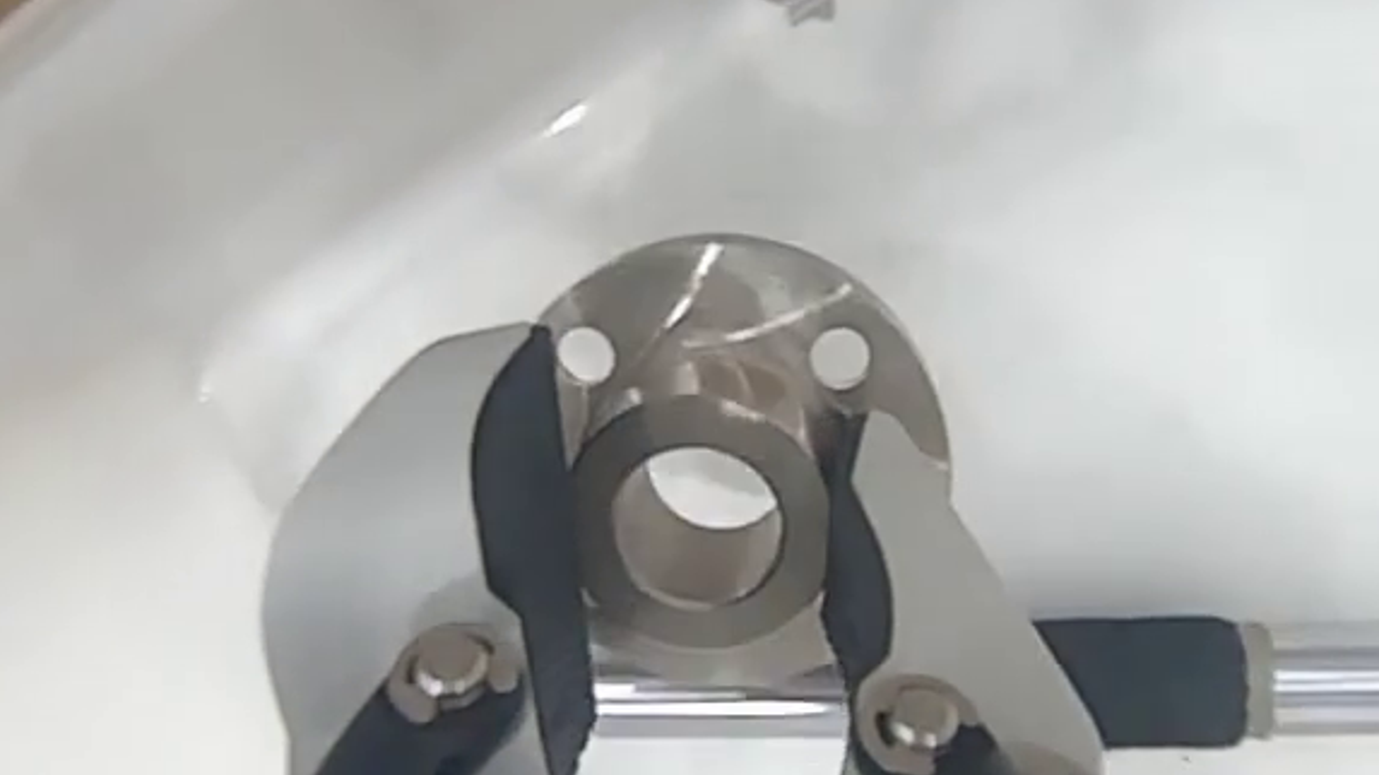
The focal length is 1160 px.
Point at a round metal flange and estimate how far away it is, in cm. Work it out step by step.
Position in the image: (740, 350)
Edge pixels: (722, 237), (792, 679)
Apparent size = √((792 − 722)² + (679 − 237)²) = 448 px
Real size ≈ 5.1 cm
Distance from the camera = focal length × real size ÷ apparent size = 1160 × 5.1 ÷ 448 = 13.2 cm
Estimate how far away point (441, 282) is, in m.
0.18
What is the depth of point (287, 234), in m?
0.18
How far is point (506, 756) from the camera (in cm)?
9.2
